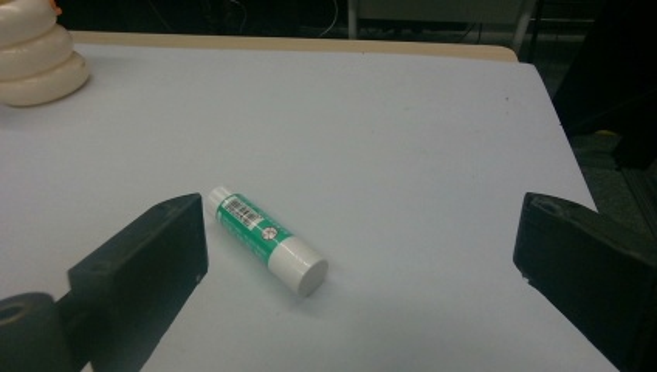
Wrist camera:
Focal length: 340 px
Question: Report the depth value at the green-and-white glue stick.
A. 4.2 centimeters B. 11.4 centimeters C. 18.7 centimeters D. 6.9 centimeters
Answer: C

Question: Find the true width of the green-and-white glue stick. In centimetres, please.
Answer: 2.2 centimeters.

